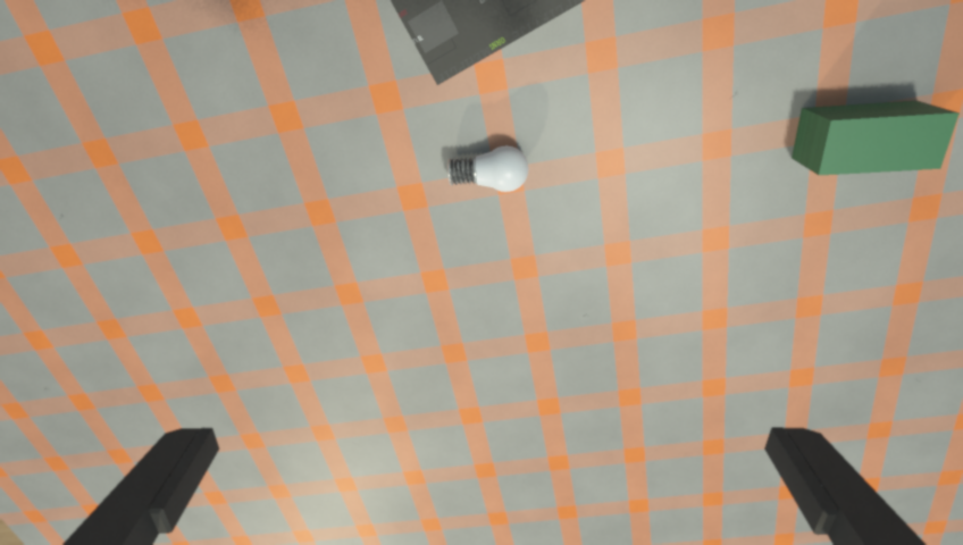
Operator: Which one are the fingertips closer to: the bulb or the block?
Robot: The bulb
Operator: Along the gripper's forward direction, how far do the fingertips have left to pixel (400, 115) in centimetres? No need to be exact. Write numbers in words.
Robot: Twenty centimetres
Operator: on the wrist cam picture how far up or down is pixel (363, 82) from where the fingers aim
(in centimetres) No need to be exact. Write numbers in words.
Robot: Up: three centimetres
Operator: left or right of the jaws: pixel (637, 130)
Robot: Right
